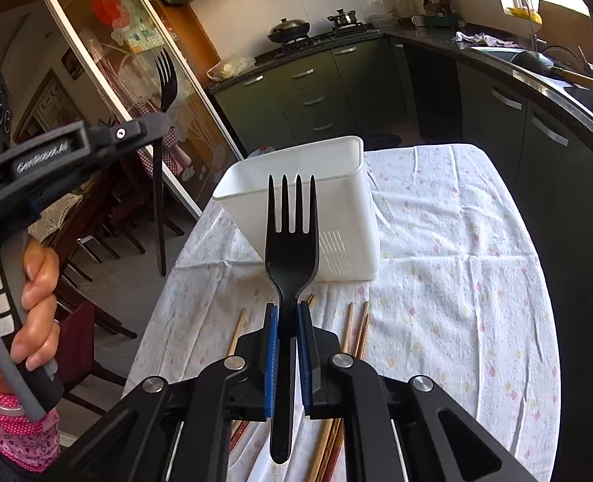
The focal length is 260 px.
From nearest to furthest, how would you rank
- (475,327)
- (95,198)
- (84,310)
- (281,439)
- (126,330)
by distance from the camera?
(281,439)
(475,327)
(84,310)
(126,330)
(95,198)

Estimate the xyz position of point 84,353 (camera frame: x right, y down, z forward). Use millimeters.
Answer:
(-993, 526, 834)

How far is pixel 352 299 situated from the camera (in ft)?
0.89

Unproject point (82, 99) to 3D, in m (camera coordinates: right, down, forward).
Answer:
(-2.274, -1.573, 1.776)

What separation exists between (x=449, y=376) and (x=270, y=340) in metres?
0.19

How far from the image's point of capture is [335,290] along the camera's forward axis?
284 mm

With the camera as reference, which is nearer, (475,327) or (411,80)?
(475,327)

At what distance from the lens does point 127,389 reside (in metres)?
0.28

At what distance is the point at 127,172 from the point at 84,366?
1.22 metres

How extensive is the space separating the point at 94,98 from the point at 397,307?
3.12m

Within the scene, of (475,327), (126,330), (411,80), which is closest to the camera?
(475,327)

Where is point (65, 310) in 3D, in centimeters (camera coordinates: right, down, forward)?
(-133.1, 39.0, 102.0)

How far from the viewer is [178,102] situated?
125.4 cm

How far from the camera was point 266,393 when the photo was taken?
0.07 meters

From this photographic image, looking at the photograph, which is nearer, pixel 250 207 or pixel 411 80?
pixel 250 207

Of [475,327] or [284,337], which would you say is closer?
[284,337]

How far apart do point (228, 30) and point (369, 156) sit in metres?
2.10

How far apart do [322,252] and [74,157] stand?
213 millimetres

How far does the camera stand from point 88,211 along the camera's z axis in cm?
144.0

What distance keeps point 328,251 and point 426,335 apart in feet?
0.41

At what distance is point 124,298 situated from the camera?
1677 millimetres

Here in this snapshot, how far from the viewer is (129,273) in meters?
1.87

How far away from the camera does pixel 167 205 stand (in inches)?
90.80
